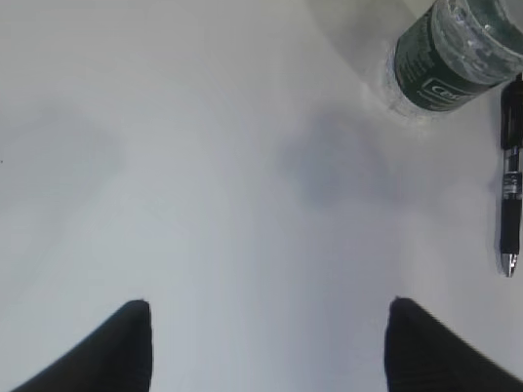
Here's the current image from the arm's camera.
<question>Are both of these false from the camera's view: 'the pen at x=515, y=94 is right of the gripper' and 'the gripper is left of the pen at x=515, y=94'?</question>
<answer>No.</answer>
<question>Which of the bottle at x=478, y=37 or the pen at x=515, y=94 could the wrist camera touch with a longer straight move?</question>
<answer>The pen.</answer>
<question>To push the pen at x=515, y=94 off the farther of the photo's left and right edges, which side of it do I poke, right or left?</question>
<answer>Right.</answer>
